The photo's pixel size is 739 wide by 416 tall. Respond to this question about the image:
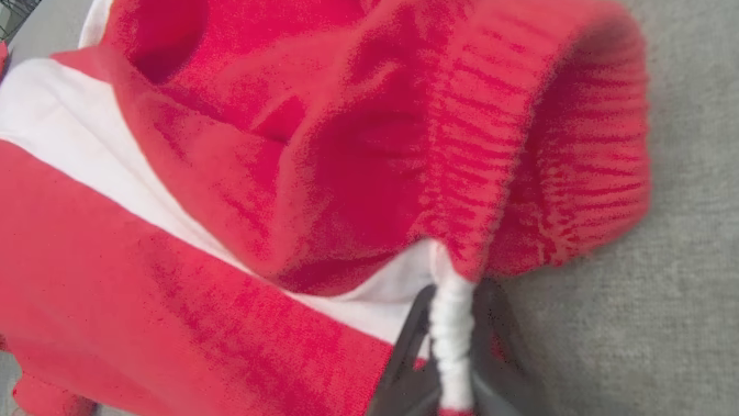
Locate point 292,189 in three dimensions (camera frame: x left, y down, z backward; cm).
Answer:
(1.2, -0.3, -9.3)

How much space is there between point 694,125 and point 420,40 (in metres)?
0.05

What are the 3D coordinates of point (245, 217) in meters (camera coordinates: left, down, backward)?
(0.024, 0.002, -0.110)

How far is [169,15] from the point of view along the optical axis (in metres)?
0.16

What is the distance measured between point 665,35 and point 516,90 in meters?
0.05

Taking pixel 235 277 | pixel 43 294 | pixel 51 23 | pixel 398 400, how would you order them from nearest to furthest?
pixel 398 400 → pixel 235 277 → pixel 43 294 → pixel 51 23

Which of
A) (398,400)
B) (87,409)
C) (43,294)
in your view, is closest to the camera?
(398,400)

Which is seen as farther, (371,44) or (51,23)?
(51,23)

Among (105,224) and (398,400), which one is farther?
(105,224)

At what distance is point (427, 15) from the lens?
0.08 meters

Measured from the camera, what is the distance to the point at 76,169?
6.40 inches

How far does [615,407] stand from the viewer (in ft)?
0.28

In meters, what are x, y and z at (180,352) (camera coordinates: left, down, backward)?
(0.041, 0.032, -0.126)

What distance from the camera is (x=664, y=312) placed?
0.09 meters

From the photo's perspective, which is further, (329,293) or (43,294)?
(43,294)

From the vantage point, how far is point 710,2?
0.307 feet

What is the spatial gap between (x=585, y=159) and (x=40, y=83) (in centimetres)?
17.3

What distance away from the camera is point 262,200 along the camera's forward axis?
0.11 m

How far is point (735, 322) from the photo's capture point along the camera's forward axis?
0.253ft

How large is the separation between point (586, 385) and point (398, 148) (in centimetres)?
5.3

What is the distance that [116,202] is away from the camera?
0.15 metres

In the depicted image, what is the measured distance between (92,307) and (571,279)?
117mm

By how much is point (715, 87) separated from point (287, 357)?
99 mm
